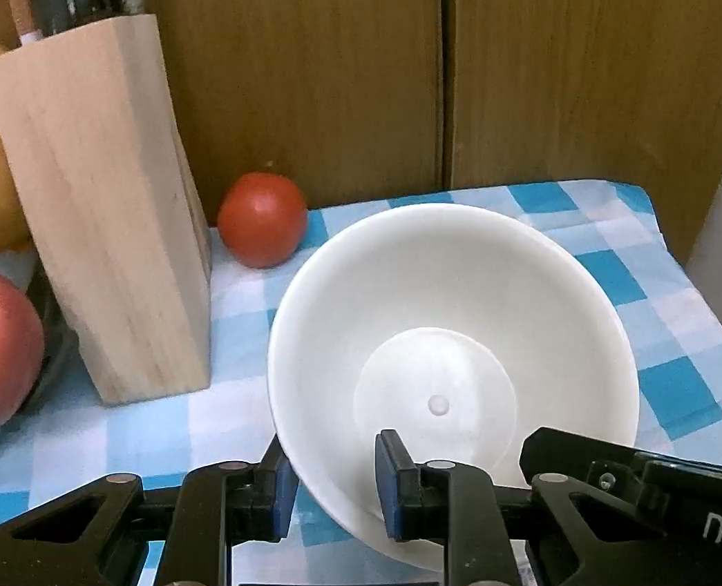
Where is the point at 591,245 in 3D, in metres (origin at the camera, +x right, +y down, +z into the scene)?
(0.186, -0.040, 0.387)

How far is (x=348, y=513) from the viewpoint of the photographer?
0.121 metres

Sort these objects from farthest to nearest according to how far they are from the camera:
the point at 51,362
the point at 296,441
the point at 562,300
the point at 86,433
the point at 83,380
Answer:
the point at 83,380, the point at 86,433, the point at 51,362, the point at 562,300, the point at 296,441

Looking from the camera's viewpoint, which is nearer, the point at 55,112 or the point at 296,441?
the point at 296,441

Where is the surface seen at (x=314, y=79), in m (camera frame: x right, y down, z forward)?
(-0.033, -0.156, 0.353)

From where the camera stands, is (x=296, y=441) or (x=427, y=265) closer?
(x=296, y=441)

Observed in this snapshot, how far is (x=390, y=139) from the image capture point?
0.401 meters

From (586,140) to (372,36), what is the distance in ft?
0.723

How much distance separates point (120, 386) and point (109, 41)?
0.196 metres

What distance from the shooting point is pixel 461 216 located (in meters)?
0.161

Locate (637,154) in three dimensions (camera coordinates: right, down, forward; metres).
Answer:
(0.273, -0.139, 0.447)

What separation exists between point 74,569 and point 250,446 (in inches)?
8.76

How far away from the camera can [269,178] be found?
1.175ft

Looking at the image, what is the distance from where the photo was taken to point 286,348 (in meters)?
0.138

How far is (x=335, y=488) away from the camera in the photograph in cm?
12.4

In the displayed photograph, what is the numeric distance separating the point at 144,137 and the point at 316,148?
18.2cm

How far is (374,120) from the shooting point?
0.387 metres

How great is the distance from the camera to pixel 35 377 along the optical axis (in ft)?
0.688

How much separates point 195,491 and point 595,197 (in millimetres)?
441

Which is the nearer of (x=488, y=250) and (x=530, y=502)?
(x=530, y=502)

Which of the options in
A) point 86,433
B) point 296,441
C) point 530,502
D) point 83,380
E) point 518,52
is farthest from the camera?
point 518,52

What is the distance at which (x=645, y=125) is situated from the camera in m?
0.425

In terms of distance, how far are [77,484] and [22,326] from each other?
117 millimetres
